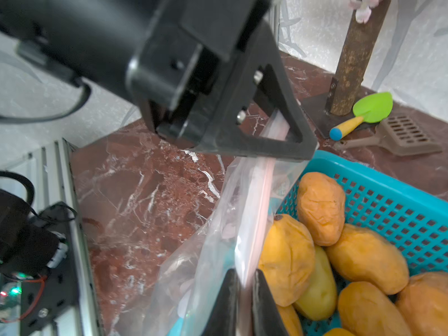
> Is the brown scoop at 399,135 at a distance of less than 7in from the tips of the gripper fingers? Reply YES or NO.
NO
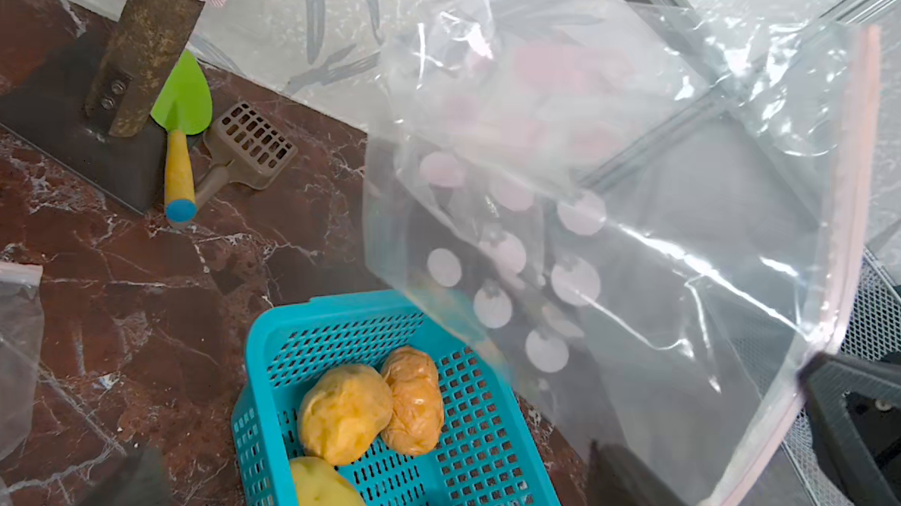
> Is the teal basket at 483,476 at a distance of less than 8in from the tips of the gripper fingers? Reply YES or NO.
NO
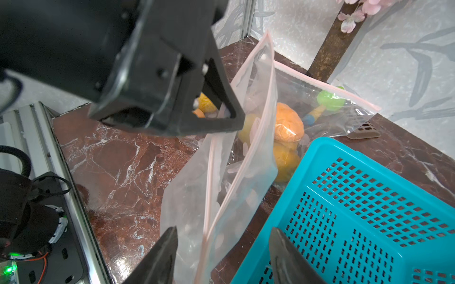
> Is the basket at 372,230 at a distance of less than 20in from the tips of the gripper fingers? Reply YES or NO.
YES
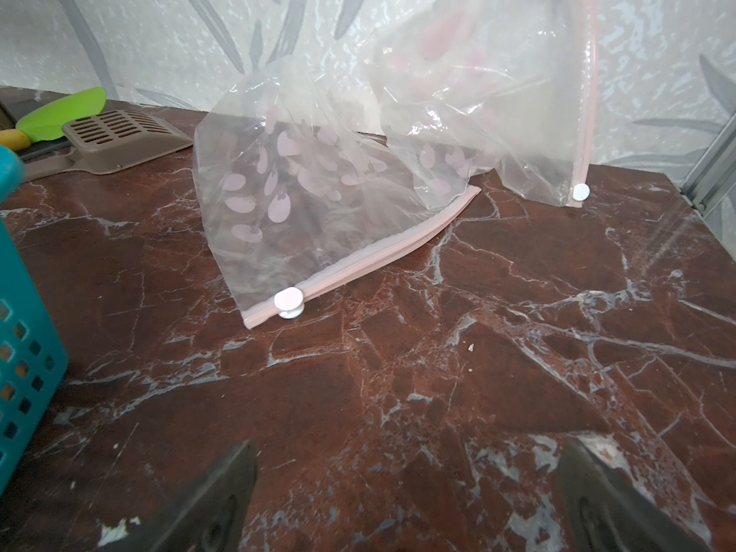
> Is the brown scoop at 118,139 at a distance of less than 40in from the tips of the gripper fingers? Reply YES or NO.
YES
